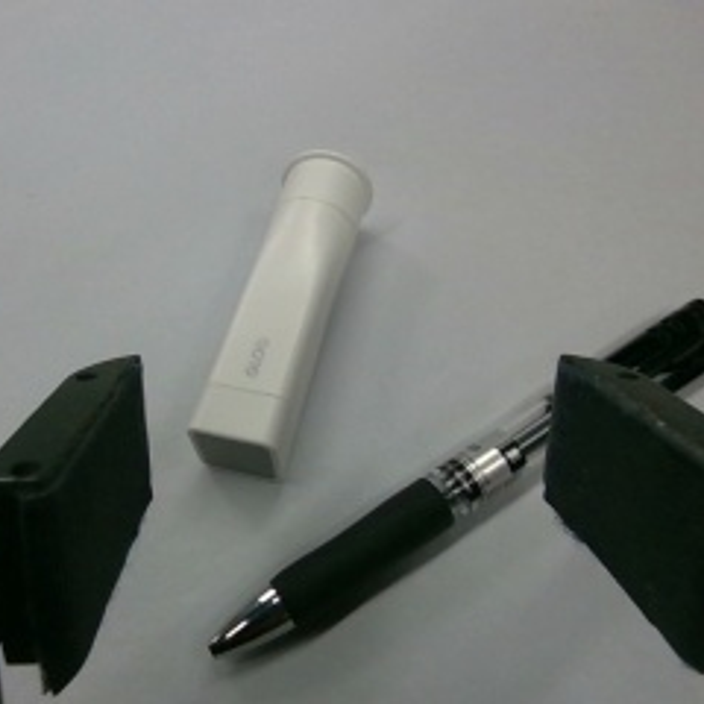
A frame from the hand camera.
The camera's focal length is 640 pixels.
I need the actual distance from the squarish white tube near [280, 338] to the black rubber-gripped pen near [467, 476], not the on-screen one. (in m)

0.051 meters.

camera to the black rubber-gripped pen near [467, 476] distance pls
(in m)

0.134 meters.

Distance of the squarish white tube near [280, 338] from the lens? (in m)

0.145 meters.

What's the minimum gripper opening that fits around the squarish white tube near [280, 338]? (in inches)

0.9 inches.

